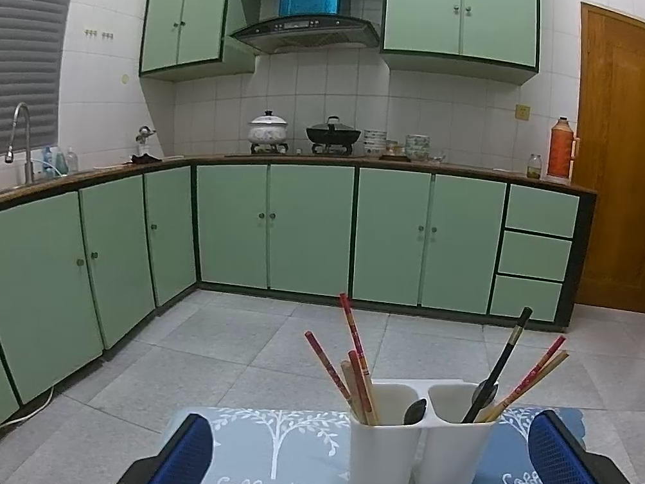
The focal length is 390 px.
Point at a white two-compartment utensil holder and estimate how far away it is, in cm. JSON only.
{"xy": [382, 452], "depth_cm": 36.1}
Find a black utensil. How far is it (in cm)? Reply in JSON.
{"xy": [485, 391], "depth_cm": 39.2}
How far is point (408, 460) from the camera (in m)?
0.375
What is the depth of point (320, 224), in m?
1.969
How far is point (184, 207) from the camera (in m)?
1.955
